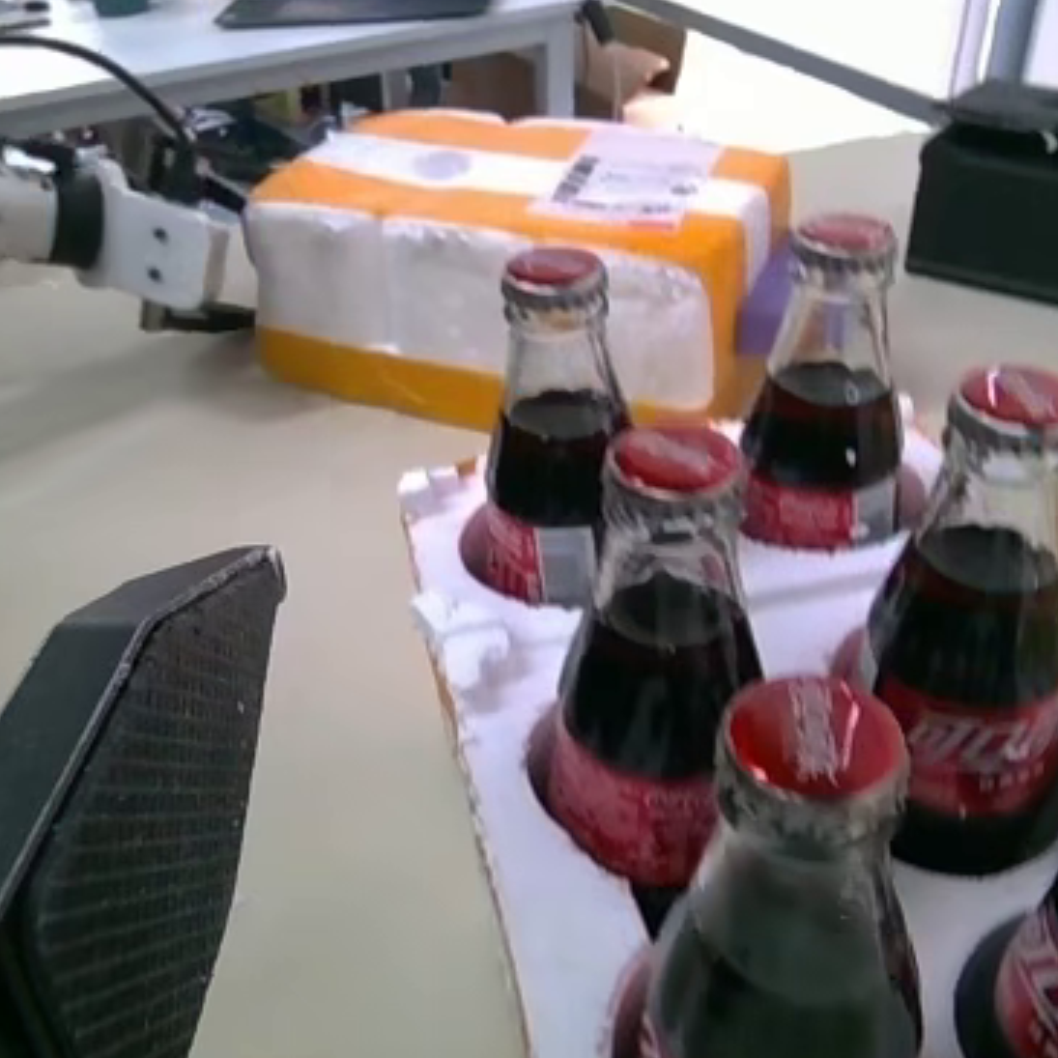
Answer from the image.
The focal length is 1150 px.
5.1 cm: is the crated bottle at pixel (821, 442) wider than that? Write 1 for yes and 0 for no.
Answer: 0
I need the length of the crated bottle at pixel (821, 442). Give it in centimeters. No need to be exact.
Answer: 10 cm.
Range to the crated bottle at pixel (821, 442) in centimeters? No need to be exact.
Answer: 33 cm.
